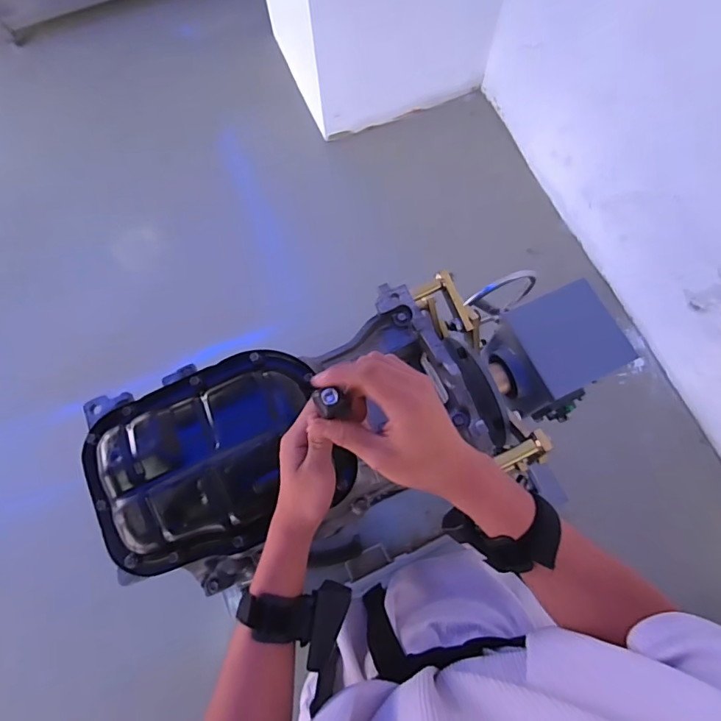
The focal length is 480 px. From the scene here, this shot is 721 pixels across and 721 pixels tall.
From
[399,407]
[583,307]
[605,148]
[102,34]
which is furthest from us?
[102,34]

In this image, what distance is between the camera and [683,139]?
1.192 metres

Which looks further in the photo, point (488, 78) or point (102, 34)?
point (102, 34)

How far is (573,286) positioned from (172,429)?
62.5 cm

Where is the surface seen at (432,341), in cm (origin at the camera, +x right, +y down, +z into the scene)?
(8.7, -2.3, 57.8)

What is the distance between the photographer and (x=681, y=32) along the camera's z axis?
111.9 cm

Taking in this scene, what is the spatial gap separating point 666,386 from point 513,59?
121.9 centimetres

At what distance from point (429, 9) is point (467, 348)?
1.395 m

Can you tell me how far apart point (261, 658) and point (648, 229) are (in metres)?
1.512

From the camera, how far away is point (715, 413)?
1.389 metres

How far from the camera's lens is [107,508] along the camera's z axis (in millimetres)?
508

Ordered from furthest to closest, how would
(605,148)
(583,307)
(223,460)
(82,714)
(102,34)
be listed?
(102,34) > (82,714) > (605,148) > (583,307) > (223,460)

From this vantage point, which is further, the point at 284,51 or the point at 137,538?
the point at 284,51

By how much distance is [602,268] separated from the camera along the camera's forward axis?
64.37 inches

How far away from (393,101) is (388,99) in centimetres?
2.1

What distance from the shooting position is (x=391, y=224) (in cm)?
202.2

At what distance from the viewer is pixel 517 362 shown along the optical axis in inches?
29.97

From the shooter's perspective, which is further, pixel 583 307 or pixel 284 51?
pixel 284 51

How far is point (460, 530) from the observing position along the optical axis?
42.4 centimetres

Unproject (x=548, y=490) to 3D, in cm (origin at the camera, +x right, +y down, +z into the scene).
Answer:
(52.2, 36.1, 131.9)

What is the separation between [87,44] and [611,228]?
2304 millimetres

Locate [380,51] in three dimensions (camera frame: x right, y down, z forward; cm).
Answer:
(6.9, -106.0, 162.8)

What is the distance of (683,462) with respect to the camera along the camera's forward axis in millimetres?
1506
